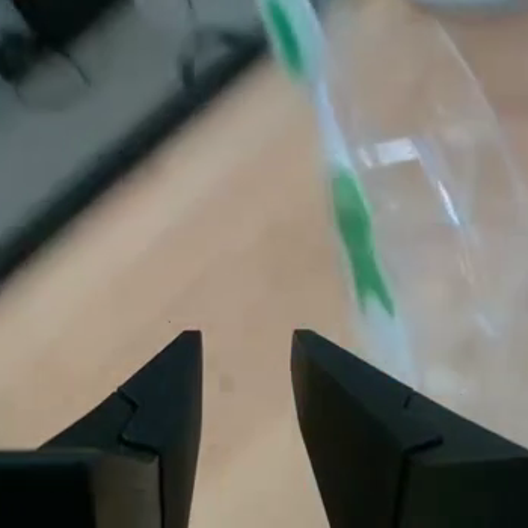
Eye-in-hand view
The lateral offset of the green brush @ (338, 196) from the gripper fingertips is 2.9 inches right.
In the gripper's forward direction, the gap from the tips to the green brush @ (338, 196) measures 7.7 inches.
